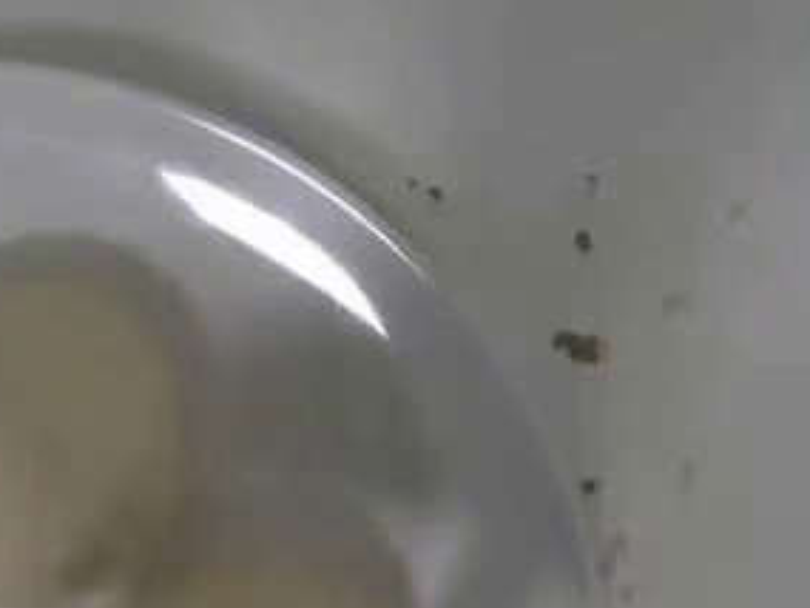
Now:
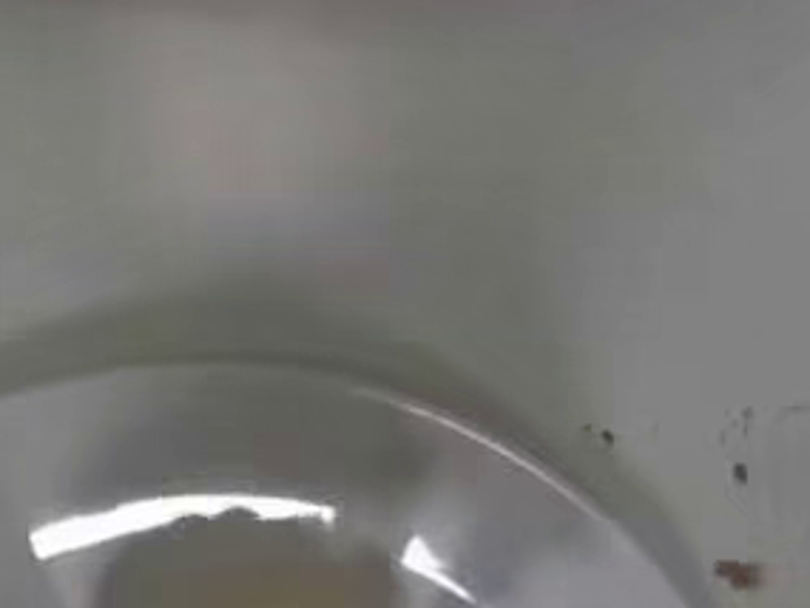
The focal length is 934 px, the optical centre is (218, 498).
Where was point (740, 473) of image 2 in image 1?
[583, 241]
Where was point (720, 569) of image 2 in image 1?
[558, 340]
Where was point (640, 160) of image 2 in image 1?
out of view
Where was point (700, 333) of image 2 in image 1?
[541, 92]
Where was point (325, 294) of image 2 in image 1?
[138, 28]
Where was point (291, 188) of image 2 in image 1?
out of view
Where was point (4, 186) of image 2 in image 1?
out of view
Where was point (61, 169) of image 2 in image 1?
out of view
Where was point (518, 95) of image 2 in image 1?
out of view
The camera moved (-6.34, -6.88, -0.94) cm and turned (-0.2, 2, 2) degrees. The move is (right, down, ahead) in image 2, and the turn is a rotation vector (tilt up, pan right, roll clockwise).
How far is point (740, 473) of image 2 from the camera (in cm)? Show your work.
Match in image 1: (583, 241)
Lens distortion: small
With the camera's turn undone = (583, 241) rotated by (0.2, -2, -2) degrees = (537, 229)
Shift in y = 229 - 473 = -244 px
Pixels from centre = 229 - 498 = -269 px
Depth = (focal length × move down - pixels from centre × move ahead) / shift = (934 × (-6.88) - (-269) × (-0.94)) / (-244) = (-6425.92 - 252.86) / (-244) = -6678.78 / (-244) = 27.4 cm
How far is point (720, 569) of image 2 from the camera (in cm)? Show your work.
Match in image 1: (558, 340)
Lens distortion: small
With the camera's turn undone = (558, 340) rotated by (0.2, -2, -2) degrees = (516, 327)
Shift in y = 327 - 569 = -242 px
Pixels from centre = 327 - 498 = -171 px
Depth = (focal length × move down - pixels from centre × move ahead) / shift = (934 × (-6.88) - (-171) × (-0.94)) / (-242) = (-6425.92 - 160.74) / (-242) = -6586.66 / (-242) = 27.2 cm
